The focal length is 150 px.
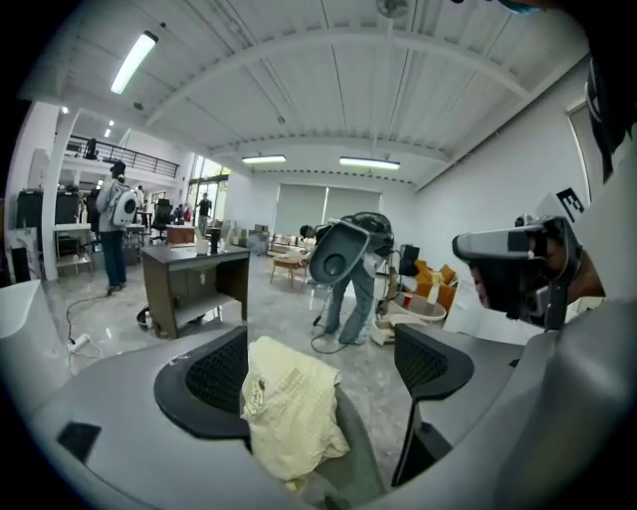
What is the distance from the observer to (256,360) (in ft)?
0.634

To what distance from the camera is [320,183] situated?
4289 mm

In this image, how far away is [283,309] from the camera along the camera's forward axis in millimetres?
1758

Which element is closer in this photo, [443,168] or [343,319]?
[343,319]

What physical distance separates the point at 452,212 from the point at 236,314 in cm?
371.5

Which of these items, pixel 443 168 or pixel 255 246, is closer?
pixel 443 168

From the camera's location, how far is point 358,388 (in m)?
0.824

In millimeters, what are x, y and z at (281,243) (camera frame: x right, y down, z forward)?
(-1352, -382, 4841)

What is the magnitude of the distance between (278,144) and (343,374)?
3697 mm

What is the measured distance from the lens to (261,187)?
448.2cm

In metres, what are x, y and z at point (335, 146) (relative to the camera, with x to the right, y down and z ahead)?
(0.256, -2.043, 2.477)

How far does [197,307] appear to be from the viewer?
1.042 m

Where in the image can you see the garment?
[289,407]

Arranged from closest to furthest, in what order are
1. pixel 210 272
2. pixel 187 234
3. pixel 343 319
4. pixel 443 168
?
pixel 210 272, pixel 343 319, pixel 443 168, pixel 187 234

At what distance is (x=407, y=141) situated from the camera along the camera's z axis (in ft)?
6.832

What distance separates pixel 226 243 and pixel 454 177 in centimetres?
369.7

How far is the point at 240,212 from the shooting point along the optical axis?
469.5cm

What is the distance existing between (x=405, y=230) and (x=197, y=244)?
4.612 metres
